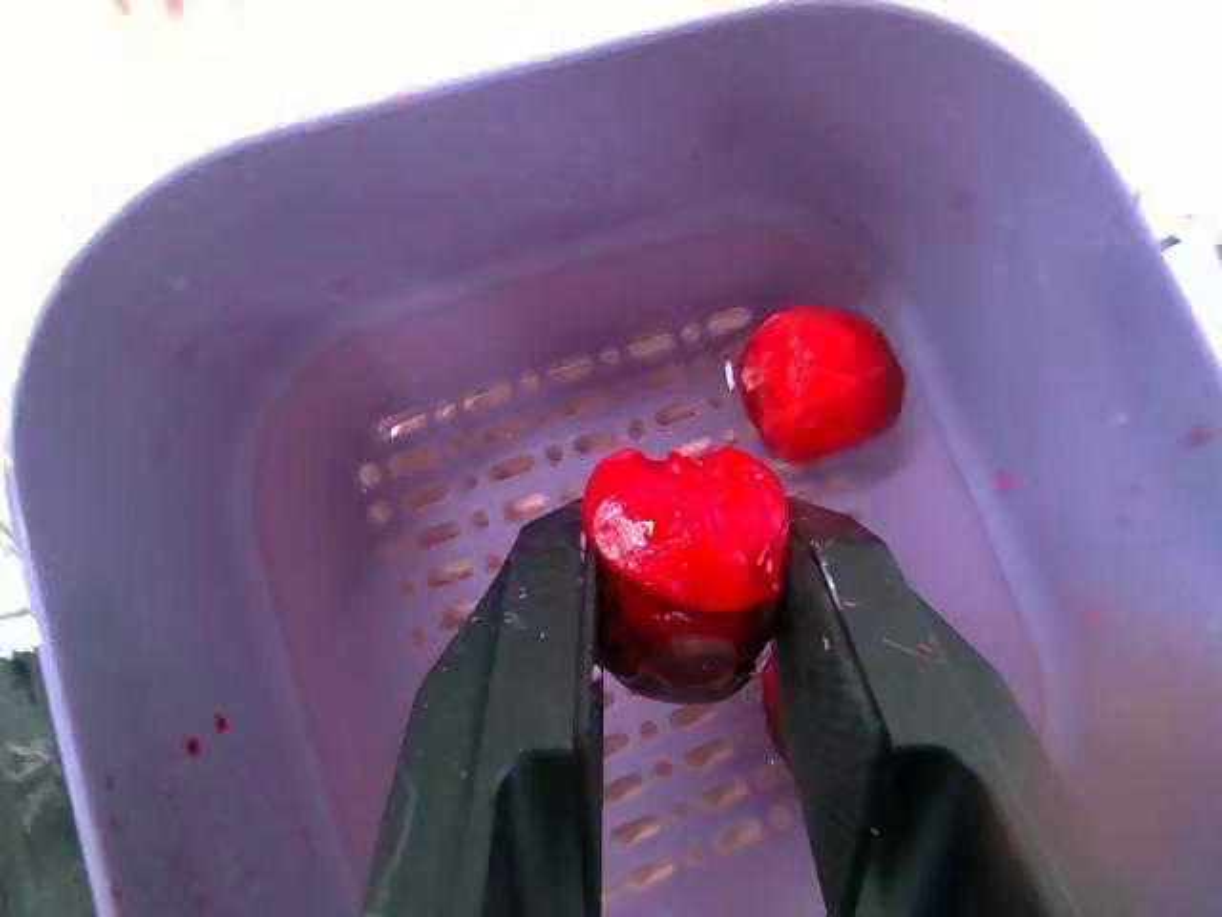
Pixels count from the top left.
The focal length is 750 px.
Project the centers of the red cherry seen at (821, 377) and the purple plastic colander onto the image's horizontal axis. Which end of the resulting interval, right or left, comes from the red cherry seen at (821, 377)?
right
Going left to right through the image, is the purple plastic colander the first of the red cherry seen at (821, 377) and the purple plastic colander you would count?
yes
